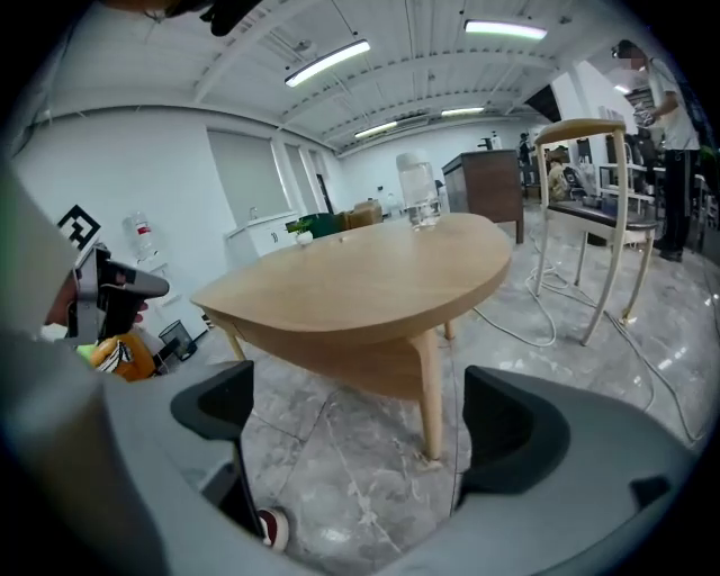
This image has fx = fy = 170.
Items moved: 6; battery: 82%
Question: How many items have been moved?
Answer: 6 items

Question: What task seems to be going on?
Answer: A gripper seems to be approaching a wooden table, perhaps to handle something on it.

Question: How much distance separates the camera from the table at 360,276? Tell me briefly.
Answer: In this image, the depth of the table at 360,276 is roughly 170 millimetres.

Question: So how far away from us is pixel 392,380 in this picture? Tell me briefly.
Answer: The z-distance from the camera to pixel 392,380 is 149 millimetres.

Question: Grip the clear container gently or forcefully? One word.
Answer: Gently

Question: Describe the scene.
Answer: A light wooden table with a rounded edge stands on a grey, marble-look floor in a bright white room, with a clear container on top. A chair and cables are to the right, with people in the background. Dark gripper jaws are in the foreground.

